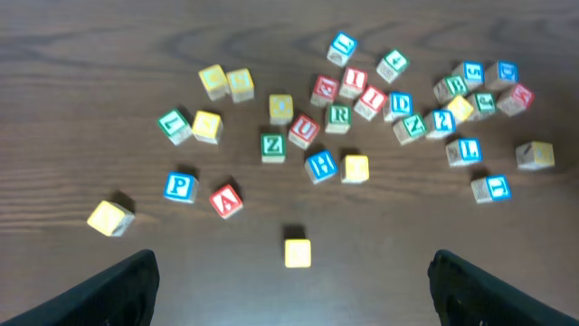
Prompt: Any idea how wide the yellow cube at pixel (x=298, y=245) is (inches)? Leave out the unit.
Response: 1

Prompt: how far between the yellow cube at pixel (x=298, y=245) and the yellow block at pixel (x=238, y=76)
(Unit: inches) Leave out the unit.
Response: 9

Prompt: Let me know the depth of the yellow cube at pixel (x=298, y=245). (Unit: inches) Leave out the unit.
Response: 14

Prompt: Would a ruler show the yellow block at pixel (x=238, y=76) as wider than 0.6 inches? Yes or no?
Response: yes

